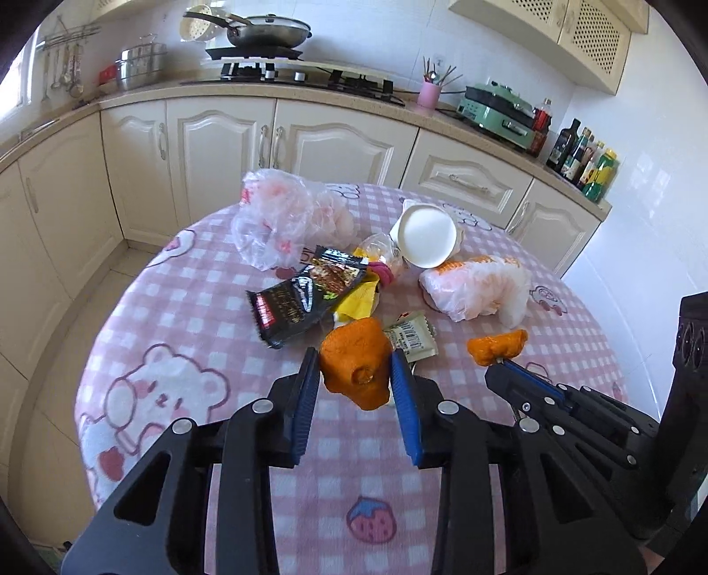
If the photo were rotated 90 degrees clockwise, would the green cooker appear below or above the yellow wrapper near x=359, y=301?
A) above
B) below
B
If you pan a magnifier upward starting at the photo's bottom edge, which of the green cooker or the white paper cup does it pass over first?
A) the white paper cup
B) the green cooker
A
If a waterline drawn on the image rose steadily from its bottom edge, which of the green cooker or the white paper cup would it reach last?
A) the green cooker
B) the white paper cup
A
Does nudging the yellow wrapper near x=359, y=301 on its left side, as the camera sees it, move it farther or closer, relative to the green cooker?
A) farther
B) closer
B
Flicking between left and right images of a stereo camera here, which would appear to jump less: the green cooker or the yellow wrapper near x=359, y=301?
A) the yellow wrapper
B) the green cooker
B
